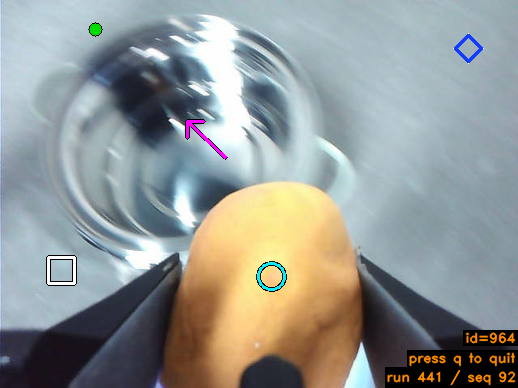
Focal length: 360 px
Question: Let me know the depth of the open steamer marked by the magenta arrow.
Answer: ~44.2 cm

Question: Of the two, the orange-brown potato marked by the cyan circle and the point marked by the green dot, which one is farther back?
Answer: The point marked by the green dot

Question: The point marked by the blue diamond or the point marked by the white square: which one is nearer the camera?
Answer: The point marked by the white square

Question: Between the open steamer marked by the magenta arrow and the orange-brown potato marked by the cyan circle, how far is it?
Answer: ~38.3 cm

